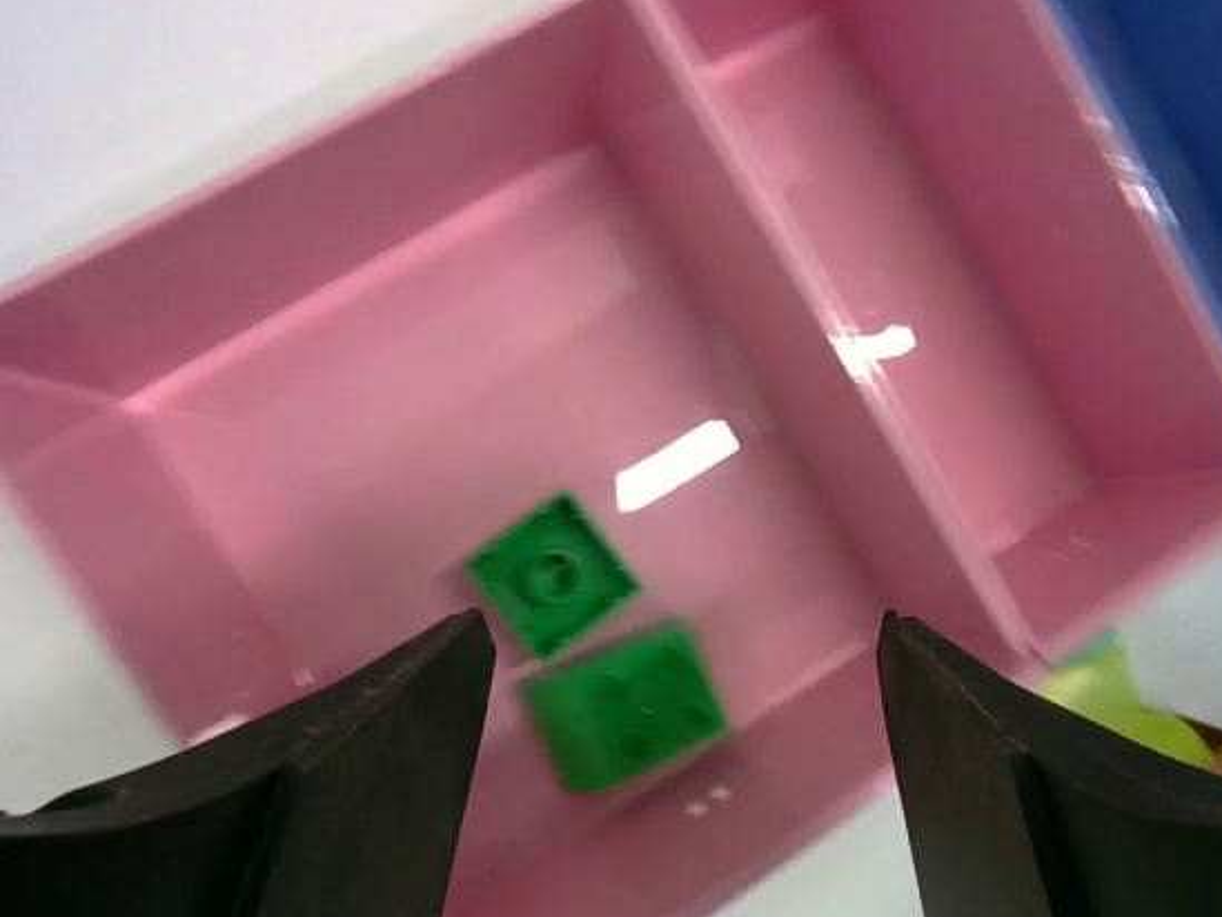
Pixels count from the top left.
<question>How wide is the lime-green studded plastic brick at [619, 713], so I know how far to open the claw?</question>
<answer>43 mm</answer>
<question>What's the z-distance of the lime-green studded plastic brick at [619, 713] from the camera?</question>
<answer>219 mm or so.</answer>
